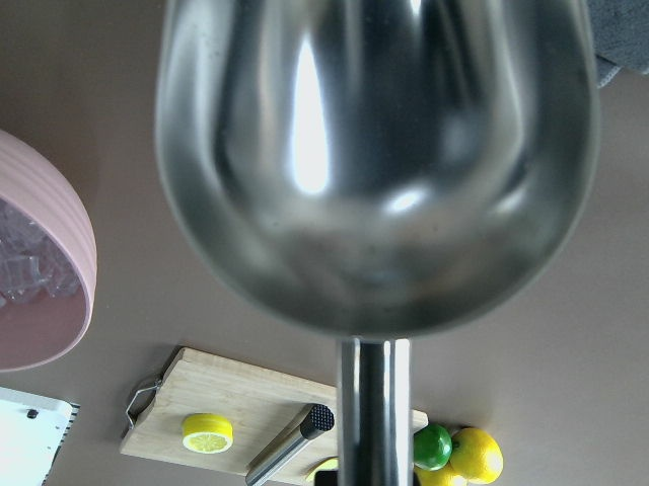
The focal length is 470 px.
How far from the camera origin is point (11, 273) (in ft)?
1.14

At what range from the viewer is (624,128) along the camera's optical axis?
1.128ft

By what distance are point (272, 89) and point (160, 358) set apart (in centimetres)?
43.6

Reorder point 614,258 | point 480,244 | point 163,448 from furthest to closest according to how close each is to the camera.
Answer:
1. point 163,448
2. point 614,258
3. point 480,244

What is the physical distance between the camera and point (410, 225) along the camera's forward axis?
129 mm

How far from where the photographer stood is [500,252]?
0.14 meters

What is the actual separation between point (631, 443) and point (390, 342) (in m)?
0.80

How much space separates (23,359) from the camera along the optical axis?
0.35m

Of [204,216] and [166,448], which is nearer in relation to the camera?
[204,216]

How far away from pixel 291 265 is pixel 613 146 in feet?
1.08

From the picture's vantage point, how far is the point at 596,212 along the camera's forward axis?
1.301 ft

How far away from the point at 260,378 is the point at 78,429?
0.27 meters

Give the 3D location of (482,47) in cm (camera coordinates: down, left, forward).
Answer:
(-5.9, -4.8, 14.2)

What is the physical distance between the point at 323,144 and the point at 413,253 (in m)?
0.04

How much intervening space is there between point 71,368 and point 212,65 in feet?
1.56

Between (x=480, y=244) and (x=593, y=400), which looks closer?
(x=480, y=244)

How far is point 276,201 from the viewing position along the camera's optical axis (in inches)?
5.22

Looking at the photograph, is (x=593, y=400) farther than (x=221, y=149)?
Yes

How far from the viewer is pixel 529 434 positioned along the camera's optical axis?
2.194 ft

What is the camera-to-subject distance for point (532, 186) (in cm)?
14.2

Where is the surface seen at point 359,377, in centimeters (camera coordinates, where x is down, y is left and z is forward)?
(3.2, -0.8, 10.9)

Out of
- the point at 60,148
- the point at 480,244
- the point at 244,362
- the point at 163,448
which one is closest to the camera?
the point at 480,244

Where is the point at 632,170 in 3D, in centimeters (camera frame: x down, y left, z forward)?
(-5.6, -24.2, 36.9)
